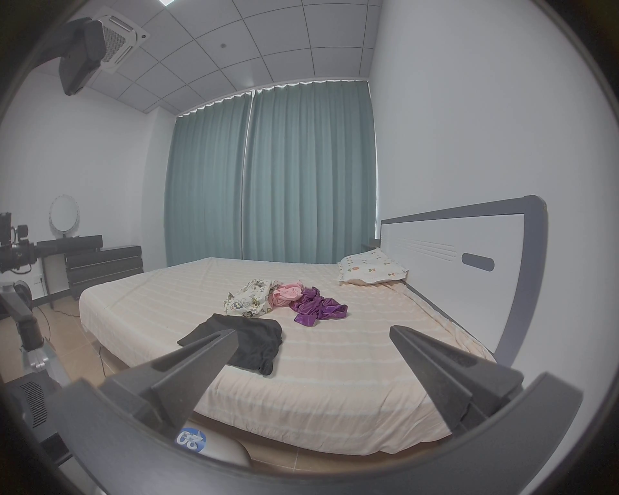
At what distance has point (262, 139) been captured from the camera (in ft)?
6.412

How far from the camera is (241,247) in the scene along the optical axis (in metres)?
2.159

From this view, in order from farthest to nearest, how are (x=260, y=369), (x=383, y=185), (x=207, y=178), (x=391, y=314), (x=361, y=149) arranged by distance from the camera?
(x=207, y=178), (x=361, y=149), (x=383, y=185), (x=391, y=314), (x=260, y=369)

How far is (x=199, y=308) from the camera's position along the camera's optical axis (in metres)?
0.653

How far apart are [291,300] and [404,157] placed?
122.9cm

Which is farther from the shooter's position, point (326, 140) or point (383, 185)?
point (326, 140)

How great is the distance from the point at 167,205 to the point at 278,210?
2.034 metres

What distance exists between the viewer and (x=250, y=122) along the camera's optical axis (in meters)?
1.938

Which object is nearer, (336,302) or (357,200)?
(336,302)

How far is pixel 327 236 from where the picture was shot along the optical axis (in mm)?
2014

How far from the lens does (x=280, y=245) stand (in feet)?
6.879

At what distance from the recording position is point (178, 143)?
211.5 centimetres

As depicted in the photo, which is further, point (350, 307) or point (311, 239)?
point (311, 239)

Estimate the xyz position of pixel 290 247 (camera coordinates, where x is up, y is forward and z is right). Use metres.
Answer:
(0.009, 2.084, -0.225)

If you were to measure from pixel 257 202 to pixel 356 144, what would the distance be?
57.13 inches

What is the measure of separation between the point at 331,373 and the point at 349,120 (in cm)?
245.9

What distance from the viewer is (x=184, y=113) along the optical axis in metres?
2.041

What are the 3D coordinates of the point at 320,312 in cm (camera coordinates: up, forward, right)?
(-26.1, 65.7, 4.9)

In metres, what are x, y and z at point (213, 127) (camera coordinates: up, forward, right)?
(1.868, 2.016, -1.480)

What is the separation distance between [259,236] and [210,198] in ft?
3.162

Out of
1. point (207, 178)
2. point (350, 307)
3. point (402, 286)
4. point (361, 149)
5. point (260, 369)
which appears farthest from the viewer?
point (207, 178)

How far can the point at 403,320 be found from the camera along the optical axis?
590mm

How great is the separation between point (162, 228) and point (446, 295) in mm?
3527
